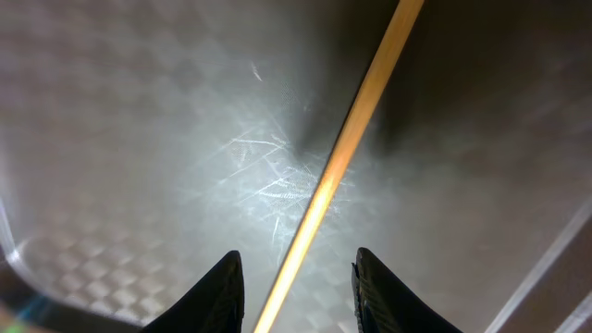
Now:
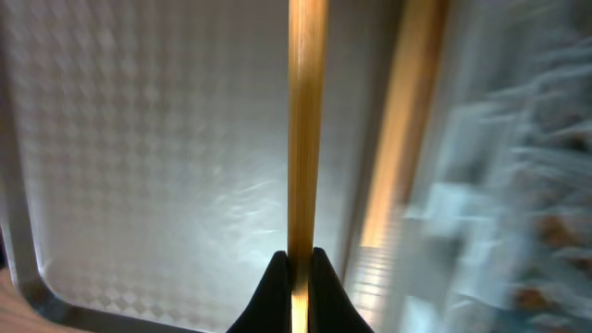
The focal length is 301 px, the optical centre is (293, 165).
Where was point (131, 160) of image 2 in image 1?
[154, 93]
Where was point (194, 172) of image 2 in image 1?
[284, 128]
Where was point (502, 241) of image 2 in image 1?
out of view
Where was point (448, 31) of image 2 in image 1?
out of view
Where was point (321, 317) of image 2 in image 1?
on the gripper
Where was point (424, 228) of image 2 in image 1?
out of view
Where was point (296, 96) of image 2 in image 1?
moved
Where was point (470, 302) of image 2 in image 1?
out of view
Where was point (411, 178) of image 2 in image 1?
out of view
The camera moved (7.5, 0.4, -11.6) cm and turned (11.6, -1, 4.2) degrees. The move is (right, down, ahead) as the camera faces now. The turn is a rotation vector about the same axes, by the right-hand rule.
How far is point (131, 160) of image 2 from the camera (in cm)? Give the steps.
Same point in image 1: (154, 93)
Lens distortion: small
With the camera's turn undone = (154, 93) rotated by (-11.6, 1, -4.2) degrees = (161, 165)
Parallax in x = 161 - 131 = 30 px
Pixels from centre = 161 - 293 = -132 px
Depth = (focal length * move right - pixels from centre * move ahead) / parallax = (301 * 7.5 - (-132) * (-11.6)) / 30 = (2257.5 - 1531.2) / 30 = 726.3 / 30 = 24.2 cm
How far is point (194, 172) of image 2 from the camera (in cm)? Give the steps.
Same point in image 1: (284, 128)
Lens distortion: small
With the camera's turn undone = (284, 128) rotated by (-11.6, 1, -4.2) degrees = (289, 190)
Parallax in x = 289 - 194 = 95 px
Pixels from centre = 289 - 293 = -4 px
Depth = (focal length * move right - pixels from centre * move ahead) / parallax = (301 * 7.5 - (-4) * (-11.6)) / 95 = (2257.5 - 46.4) / 95 = 2211.1 / 95 = 23.3 cm
